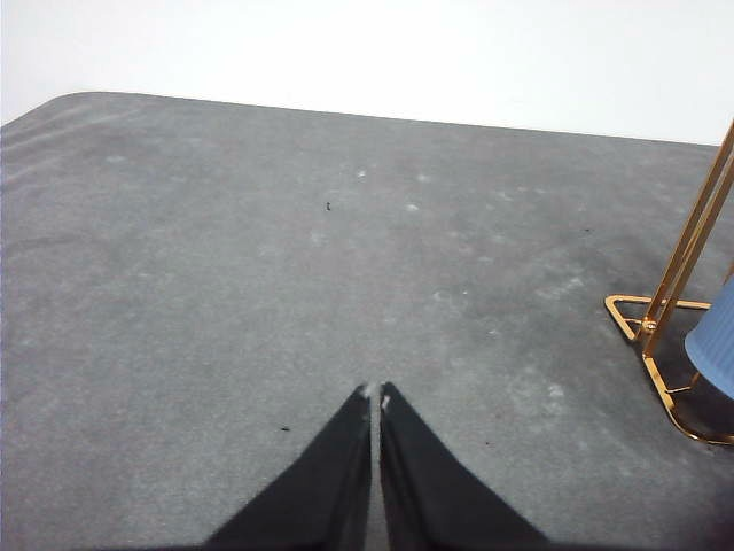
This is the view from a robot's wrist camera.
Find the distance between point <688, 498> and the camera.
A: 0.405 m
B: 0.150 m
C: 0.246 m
C
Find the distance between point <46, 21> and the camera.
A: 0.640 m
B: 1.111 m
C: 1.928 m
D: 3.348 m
A
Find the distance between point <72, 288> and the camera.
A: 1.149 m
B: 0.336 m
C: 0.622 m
B
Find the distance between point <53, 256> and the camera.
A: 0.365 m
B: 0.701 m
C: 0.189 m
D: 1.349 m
A
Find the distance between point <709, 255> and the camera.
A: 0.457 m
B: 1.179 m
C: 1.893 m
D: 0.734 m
A
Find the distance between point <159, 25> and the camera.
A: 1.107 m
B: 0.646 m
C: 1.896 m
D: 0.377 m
B
